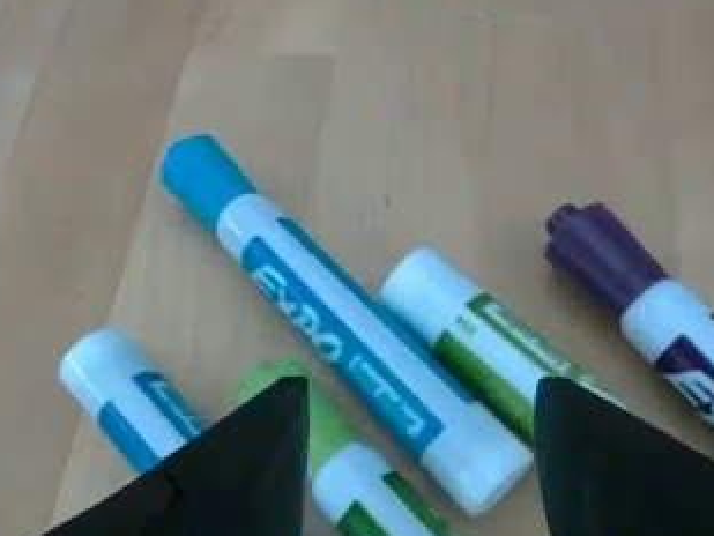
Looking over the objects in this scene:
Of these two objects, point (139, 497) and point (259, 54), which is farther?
point (259, 54)

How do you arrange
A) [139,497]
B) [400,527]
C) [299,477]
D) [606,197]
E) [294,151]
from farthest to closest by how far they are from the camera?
1. [294,151]
2. [606,197]
3. [400,527]
4. [299,477]
5. [139,497]

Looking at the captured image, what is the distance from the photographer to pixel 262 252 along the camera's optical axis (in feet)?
0.593

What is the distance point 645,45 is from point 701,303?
87 mm

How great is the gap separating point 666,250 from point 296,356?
92 mm

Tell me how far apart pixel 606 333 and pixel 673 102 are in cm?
7.1

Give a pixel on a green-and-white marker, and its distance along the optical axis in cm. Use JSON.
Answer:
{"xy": [405, 532], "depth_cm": 14.2}

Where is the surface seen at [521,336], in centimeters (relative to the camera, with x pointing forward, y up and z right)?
(16.1, -1.5, 3.5)

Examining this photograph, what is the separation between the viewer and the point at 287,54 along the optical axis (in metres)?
0.229

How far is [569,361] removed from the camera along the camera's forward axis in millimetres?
161

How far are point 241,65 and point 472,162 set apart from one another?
0.261 feet

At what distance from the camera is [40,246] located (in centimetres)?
20.7

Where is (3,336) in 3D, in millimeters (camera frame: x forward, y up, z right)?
(195, -18, -93)

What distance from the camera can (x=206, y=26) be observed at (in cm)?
24.0

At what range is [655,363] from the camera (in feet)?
0.525

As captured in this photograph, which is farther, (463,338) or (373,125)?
(373,125)

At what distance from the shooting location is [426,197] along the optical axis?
19.6 cm

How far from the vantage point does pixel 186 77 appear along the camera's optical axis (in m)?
0.231
